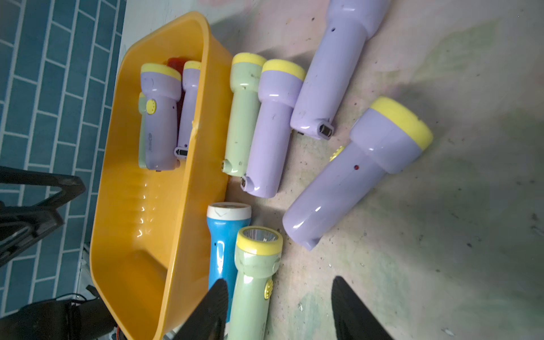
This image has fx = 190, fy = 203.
**Question:** how far is the hand from the pale green flashlight @ (253, 280) at the finger tips
**Answer:** 92 mm

**Question:** how much to nudge the hand left or right for the lilac flashlight @ (353, 176)
**Answer:** 56 mm to the right

**Question:** What's the remaining forward stroke to the lilac flashlight @ (353, 176)?
**Answer:** 61 mm

**Question:** Do the fingers need to come up or go down in the wrist cam's view to aim at the lilac flashlight @ (353, 176)?
**Answer:** up

